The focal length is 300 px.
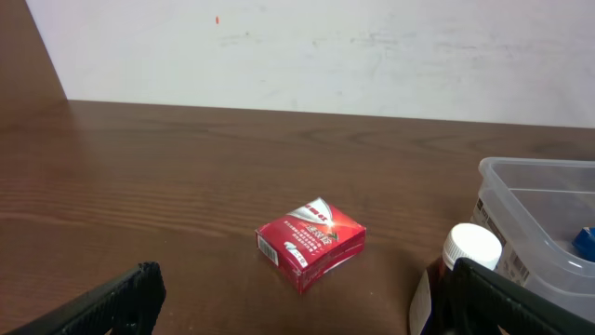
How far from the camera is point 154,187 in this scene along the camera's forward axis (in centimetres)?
40.4

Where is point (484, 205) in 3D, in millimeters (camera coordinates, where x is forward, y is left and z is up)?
(293, -181, -36)

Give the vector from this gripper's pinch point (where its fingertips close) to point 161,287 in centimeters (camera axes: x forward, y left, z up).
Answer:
(0.1, 4.3, -0.4)

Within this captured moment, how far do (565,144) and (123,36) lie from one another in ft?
2.81

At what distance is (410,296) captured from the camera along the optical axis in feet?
0.90

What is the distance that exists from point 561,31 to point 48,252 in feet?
2.63

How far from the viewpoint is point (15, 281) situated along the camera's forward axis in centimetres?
27.9

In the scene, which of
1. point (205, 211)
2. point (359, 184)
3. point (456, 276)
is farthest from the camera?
point (359, 184)

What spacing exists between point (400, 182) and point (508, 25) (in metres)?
0.36

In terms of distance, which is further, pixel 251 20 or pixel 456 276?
pixel 251 20

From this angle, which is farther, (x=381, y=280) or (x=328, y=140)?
(x=328, y=140)

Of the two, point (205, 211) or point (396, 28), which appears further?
point (396, 28)

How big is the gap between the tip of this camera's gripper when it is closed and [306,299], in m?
0.19

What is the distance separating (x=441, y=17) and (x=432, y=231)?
388 millimetres

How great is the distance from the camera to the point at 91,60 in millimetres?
627

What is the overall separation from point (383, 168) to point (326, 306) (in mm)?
246

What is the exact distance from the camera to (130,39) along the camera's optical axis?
0.60 metres

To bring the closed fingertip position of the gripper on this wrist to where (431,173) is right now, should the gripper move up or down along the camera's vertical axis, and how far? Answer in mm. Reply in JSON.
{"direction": "up", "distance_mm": 26}

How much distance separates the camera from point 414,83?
0.58 m

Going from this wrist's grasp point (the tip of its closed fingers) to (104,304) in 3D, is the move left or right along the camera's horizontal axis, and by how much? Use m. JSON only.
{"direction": "left", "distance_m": 0.044}

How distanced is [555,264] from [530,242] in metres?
0.02

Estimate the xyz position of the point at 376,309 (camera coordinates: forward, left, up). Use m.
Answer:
(0.263, -0.068, -0.123)

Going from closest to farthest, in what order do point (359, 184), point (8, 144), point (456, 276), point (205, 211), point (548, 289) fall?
1. point (456, 276)
2. point (548, 289)
3. point (205, 211)
4. point (359, 184)
5. point (8, 144)

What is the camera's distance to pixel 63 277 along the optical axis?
28.3 centimetres

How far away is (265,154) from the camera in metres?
0.48

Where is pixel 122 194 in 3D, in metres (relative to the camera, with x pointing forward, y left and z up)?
(0.391, 0.232, -0.033)

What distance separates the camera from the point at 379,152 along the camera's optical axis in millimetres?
497
